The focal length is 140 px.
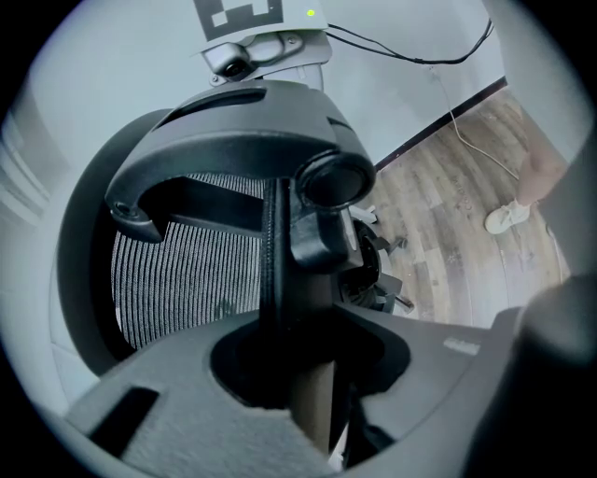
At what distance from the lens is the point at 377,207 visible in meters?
0.928

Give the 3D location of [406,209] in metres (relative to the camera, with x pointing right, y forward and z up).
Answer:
(0.656, 0.744, 0.178)

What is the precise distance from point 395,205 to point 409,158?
0.342 metres

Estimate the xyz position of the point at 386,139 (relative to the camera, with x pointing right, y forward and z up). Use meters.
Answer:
(0.522, 0.669, 0.598)

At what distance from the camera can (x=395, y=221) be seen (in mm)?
807

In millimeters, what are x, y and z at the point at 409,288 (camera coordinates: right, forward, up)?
(642, 676, -298)

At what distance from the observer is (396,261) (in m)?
0.773

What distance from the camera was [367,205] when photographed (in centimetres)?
100.9

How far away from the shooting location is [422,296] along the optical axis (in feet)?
1.995

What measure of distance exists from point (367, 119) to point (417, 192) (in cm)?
51.1

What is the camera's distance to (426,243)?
2.054ft

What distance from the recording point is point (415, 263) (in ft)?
2.204

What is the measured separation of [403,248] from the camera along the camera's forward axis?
2.451 ft

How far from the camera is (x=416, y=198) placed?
27.06 inches

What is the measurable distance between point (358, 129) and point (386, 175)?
0.406m
